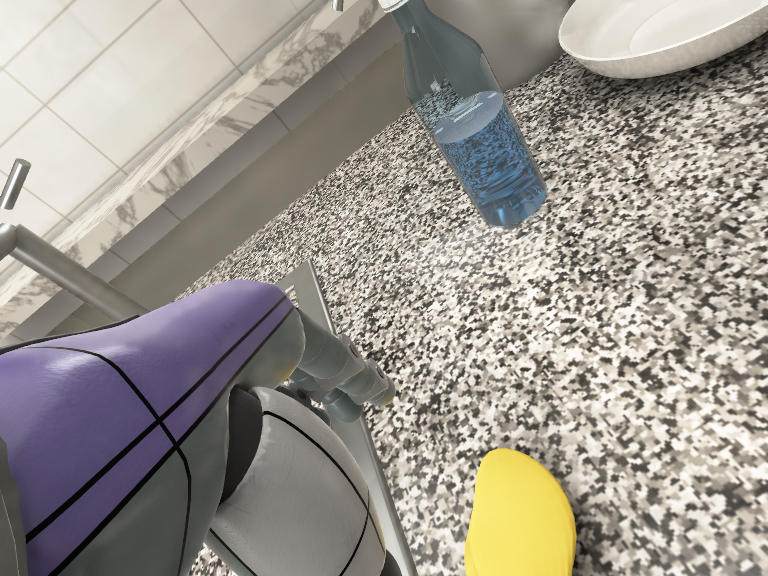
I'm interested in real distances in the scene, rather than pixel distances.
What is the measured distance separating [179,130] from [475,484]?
106.2cm

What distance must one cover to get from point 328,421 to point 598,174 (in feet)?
1.32

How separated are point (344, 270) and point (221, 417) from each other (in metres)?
0.57

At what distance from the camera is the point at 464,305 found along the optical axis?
479 mm

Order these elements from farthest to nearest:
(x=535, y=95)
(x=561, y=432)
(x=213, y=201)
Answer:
(x=213, y=201), (x=535, y=95), (x=561, y=432)

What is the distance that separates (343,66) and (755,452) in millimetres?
1101

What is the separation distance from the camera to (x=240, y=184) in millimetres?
1377

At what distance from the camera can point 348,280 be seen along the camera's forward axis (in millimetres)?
621

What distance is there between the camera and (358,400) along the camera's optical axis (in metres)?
0.20

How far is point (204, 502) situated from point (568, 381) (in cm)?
34.6

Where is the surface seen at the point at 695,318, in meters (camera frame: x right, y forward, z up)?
(0.223, 0.345, -0.022)

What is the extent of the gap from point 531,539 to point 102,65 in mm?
1156

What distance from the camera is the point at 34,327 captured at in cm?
126.4

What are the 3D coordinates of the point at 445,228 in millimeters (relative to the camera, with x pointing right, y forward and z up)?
(73, 573, 71)

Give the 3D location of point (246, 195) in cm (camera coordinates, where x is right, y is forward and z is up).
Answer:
(-40.0, 139.9, 26.9)

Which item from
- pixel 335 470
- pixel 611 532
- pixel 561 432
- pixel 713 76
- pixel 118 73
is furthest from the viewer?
pixel 118 73

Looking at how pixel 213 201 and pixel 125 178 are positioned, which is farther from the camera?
pixel 213 201

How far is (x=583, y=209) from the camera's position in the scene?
18.45 inches

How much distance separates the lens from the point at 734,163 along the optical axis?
0.41 metres

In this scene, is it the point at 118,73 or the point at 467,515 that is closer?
the point at 467,515

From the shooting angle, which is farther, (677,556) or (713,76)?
(713,76)

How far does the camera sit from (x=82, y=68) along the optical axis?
39.09 inches

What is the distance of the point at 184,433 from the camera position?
68mm
